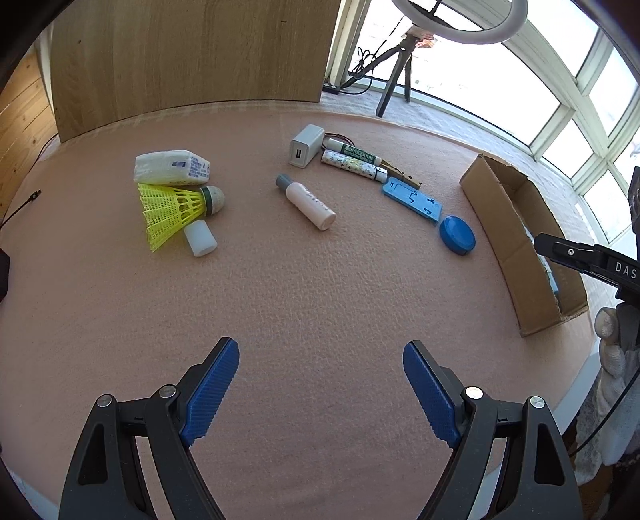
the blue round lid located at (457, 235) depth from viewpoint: 10 in
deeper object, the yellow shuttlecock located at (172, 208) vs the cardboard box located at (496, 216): the cardboard box
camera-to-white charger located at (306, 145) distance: 9 in
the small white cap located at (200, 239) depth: 7 in
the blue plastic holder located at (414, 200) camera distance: 11 in
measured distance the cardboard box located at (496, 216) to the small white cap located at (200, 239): 14 in
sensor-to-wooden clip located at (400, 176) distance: 11 in
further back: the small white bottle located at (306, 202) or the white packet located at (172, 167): the small white bottle
